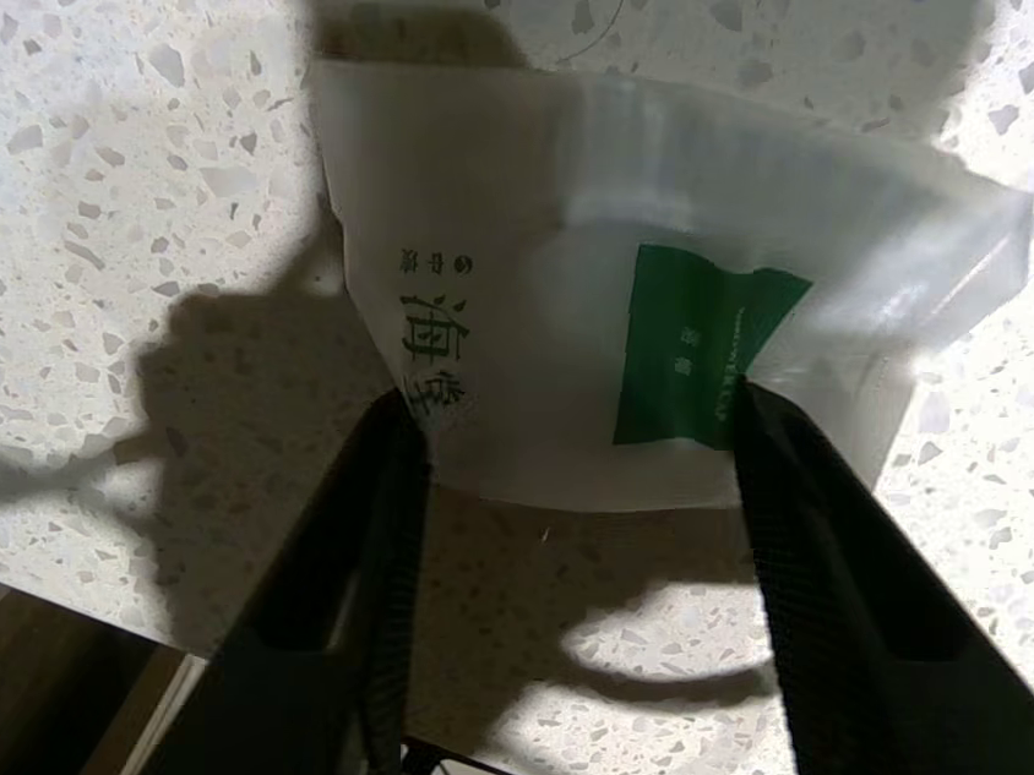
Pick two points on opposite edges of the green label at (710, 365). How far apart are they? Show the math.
Physical size ≈ 2.8 cm
Edge pixels: (699, 441), (724, 271)
Apparent size = √((724 − 699)² + (441 − 271)²) = 172 px
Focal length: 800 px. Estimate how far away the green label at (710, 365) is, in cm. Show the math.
Depth = focal length × physical size / apparent size = 800 × 2.8 / 172 = 13.0 cm
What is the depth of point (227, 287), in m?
0.12
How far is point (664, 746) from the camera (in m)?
0.17
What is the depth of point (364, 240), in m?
0.12
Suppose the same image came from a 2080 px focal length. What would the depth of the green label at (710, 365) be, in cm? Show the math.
Depth = focal length × physical size / apparent size = 2080 × 2.8 / 172 = 33.9 cm
